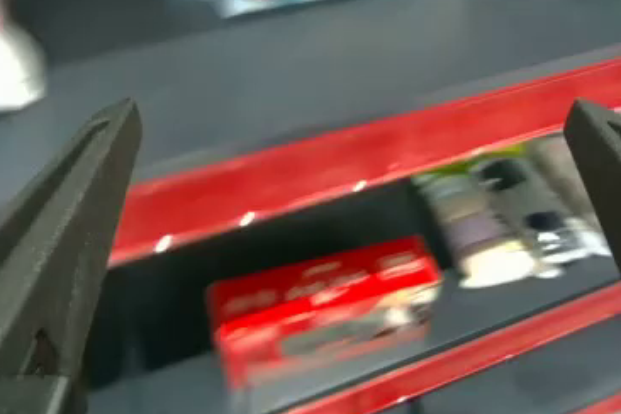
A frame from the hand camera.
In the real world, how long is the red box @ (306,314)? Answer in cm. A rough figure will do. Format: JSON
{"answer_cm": 25}

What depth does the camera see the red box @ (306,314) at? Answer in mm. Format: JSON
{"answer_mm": 588}

